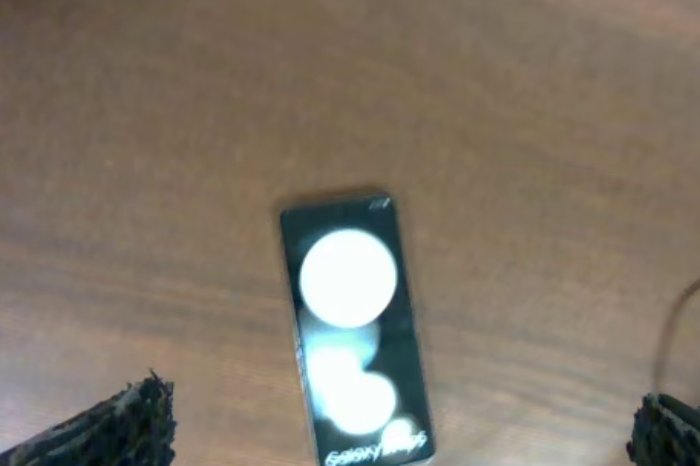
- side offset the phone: left: 1.3 inches
